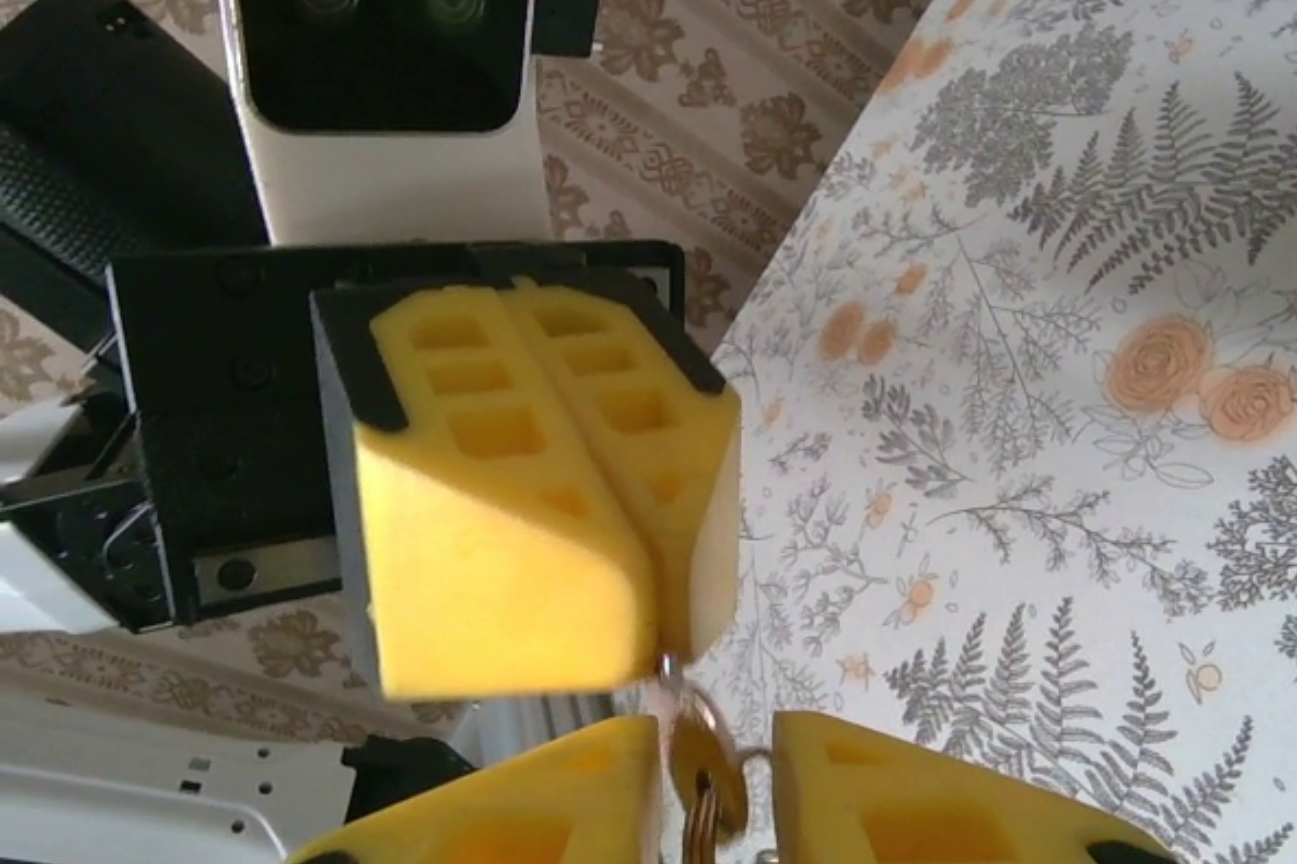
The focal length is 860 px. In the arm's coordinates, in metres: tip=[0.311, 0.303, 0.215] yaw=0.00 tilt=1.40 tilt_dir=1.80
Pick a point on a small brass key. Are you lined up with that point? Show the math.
Small brass key: at (700, 762)
Going straight down, the gripper lands at: (717, 751)
Offset right in the image ≈ 0.000 m
Offset up in the image ≈ -0.002 m
Image right, in the arm's axes = (cos(yaw), sin(yaw)) = (cos(0.00), sin(0.00)) = (1.000, 0.000)
Image up, in the arm's axes = (-sin(yaw), cos(yaw)) = (0.000, 1.000)
Move = offset right × image right + offset up × image up = 0.000 × (1.000, 0.000) + (-0.002) × (0.000, 1.000) = (0.000, -0.002) m
Goal = tip + move = (0.311, 0.303) + (0.000, -0.002) = (0.311, 0.301) m
Distance to move = √(0.000² + (-0.002)²) = 0.002 m
Lined up (within 0.02 m)? 0.002 < 0.02, so yes
